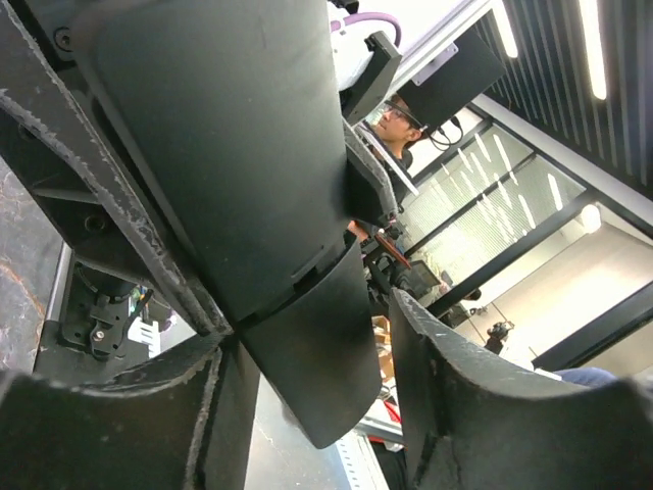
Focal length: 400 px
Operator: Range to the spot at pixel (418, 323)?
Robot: 10.6 cm
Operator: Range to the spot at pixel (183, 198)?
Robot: 5.9 cm
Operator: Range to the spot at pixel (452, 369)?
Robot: 7.6 cm
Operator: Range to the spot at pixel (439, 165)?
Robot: 428.9 cm
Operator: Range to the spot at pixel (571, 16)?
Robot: 260.0 cm
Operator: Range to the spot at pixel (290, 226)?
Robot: 7.5 cm
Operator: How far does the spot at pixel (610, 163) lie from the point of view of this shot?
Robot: 341.6 cm
